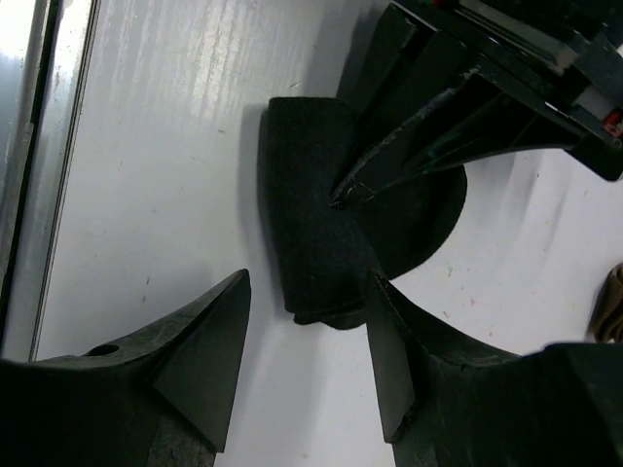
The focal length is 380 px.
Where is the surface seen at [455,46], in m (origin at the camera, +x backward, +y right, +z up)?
(-0.122, 0.044, 0.059)

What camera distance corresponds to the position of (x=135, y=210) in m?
0.148

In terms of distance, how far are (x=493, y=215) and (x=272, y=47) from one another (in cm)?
18.4

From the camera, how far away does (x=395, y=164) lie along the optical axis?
16.2 centimetres

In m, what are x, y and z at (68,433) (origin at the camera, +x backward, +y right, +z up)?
(-0.049, -0.033, -0.026)

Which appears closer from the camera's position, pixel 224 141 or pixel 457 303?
pixel 224 141

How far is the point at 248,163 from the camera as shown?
167mm

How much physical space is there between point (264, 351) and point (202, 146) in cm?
10.4

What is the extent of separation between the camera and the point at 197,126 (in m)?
0.153

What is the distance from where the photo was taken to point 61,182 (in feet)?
0.440

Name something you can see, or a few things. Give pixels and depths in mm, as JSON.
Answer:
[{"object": "bunched black sock", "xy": [310, 229], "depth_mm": 166}]

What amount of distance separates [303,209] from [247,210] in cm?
2.6

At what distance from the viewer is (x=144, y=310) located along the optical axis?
0.518 feet

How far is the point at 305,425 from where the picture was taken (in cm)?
21.6

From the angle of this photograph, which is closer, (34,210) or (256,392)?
(34,210)

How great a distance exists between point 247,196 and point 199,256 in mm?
34

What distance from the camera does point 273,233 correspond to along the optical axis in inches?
6.81

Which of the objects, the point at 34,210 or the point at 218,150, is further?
the point at 218,150
